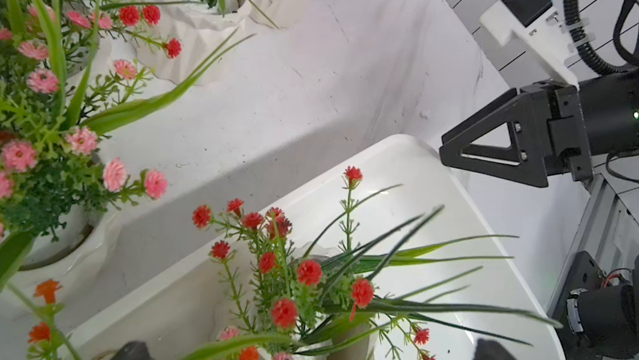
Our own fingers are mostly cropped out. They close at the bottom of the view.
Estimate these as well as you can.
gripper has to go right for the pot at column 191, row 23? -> No.
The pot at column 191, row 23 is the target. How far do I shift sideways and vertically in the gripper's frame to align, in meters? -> 0.081 m left / 0.032 m up.
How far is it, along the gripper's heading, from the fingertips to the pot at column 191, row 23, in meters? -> About 0.227 m.
